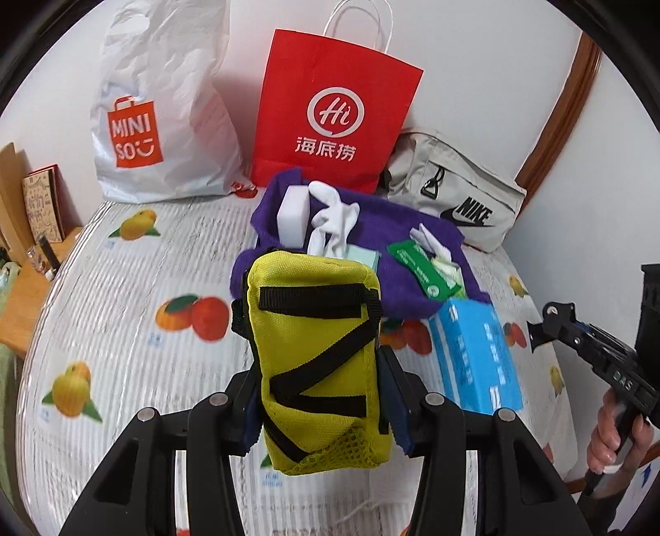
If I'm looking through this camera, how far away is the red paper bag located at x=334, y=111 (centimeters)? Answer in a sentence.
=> I'd say 31.1 cm.
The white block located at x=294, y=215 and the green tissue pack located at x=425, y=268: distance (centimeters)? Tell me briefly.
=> Best guess: 20.1 cm.
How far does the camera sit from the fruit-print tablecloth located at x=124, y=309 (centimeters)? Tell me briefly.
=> About 21.4 cm from the camera.
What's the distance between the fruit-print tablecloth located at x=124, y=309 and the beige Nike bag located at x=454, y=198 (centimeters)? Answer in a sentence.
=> It's about 53.7 cm.
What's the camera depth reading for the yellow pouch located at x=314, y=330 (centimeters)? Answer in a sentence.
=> The depth is 9.7 cm.
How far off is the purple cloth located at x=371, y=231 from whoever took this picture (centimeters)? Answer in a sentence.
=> The camera is 40.2 cm from the purple cloth located at x=371, y=231.
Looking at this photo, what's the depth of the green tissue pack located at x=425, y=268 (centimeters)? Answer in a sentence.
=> Its depth is about 35.1 cm.
